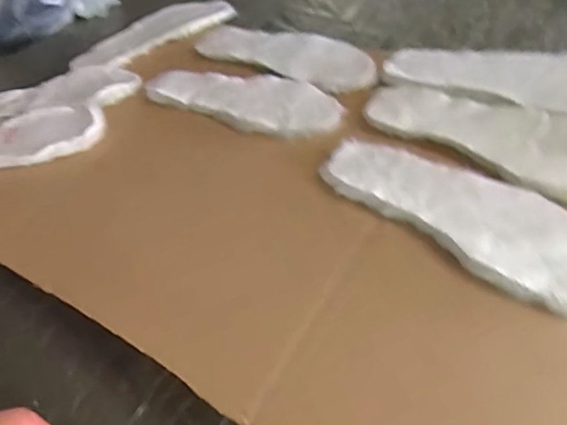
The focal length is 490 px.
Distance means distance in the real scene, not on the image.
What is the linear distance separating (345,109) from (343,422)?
0.359 metres

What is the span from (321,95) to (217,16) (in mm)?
310

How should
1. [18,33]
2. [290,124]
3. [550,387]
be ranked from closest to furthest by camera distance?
[550,387], [290,124], [18,33]

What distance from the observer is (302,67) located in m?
0.673

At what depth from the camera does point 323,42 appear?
0.677m

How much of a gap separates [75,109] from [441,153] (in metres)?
0.483

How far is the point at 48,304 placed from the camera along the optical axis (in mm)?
536

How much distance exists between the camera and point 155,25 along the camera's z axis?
0.789 meters

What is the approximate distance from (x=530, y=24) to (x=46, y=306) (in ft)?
2.941

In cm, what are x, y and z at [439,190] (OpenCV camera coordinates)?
(15.2, -2.1, 48.5)

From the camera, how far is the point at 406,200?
0.484m

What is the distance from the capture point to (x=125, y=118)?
0.672m

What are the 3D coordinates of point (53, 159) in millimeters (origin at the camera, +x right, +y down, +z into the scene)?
(-303, -70, 631)

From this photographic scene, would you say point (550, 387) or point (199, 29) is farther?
point (199, 29)

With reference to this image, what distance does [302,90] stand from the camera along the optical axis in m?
0.625

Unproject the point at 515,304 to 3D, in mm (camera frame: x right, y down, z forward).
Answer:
(190, 75, 409)

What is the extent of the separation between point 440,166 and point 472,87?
0.129 m

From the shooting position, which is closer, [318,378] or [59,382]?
[318,378]

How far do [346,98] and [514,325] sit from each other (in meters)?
0.337

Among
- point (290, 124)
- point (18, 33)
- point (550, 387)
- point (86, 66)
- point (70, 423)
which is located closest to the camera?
point (550, 387)

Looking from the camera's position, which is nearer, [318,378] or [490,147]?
[318,378]

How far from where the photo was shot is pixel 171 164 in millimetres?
615

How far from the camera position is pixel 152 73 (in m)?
0.785
